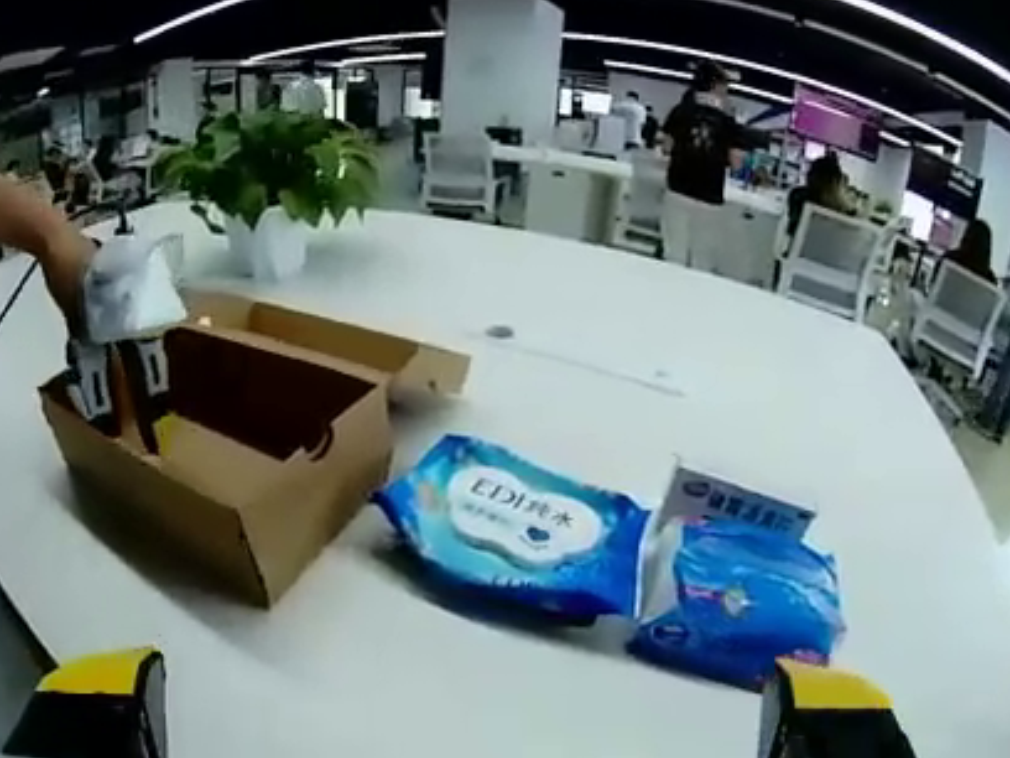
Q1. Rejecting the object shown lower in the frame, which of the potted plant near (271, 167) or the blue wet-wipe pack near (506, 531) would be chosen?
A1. The potted plant

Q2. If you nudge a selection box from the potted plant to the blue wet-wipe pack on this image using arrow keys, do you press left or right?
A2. Right

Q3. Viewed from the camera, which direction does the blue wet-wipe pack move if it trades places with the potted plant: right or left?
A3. Left

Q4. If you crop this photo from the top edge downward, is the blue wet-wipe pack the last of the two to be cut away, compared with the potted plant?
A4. Yes

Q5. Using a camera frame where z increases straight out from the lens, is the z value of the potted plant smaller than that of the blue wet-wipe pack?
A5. No

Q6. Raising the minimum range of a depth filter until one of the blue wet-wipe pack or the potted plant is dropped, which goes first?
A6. The blue wet-wipe pack

